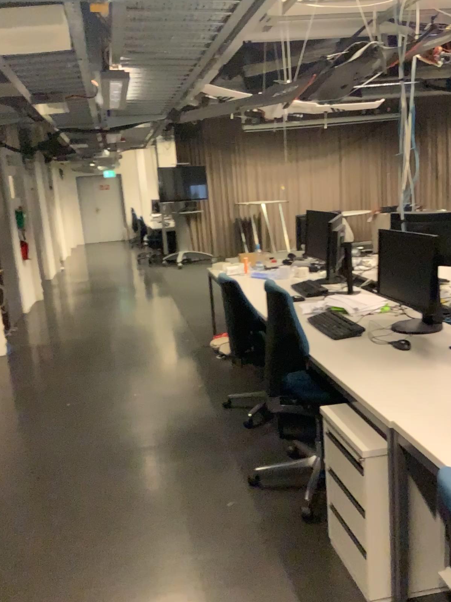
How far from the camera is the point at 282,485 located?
117 inches

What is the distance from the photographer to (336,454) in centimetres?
234

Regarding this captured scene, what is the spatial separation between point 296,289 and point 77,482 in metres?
1.95

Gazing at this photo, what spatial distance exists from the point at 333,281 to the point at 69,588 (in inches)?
113

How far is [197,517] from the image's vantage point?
2.82 metres

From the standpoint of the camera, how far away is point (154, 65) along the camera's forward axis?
127 inches

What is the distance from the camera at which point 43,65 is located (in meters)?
2.77

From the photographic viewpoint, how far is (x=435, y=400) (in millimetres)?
2131

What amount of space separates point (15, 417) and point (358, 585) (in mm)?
2845

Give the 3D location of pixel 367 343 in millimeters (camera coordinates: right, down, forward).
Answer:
(673, 204, 2884)

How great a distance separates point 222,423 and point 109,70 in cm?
221

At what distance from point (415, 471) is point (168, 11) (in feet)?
5.91

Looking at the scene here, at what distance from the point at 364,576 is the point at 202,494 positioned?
1029mm

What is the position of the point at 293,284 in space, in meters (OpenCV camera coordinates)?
(0.50, -0.12, 4.48)

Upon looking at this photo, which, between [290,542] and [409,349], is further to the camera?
[409,349]

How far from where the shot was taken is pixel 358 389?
7.53 feet

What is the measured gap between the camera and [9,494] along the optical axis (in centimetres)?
317

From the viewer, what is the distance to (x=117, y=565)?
8.17 feet

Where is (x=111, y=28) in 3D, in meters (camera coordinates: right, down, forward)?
(-0.43, -1.04, 2.34)
